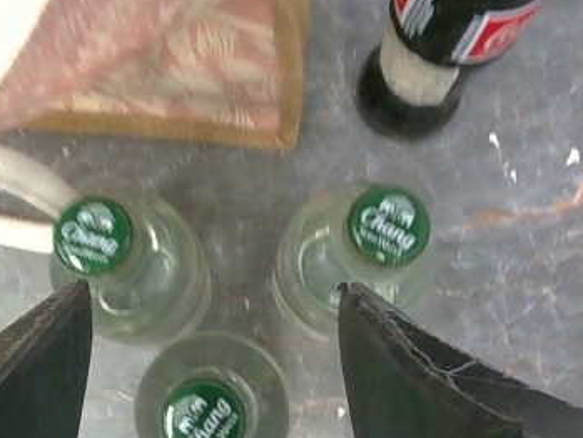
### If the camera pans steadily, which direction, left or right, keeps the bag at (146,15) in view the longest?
left

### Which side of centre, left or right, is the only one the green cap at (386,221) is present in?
right

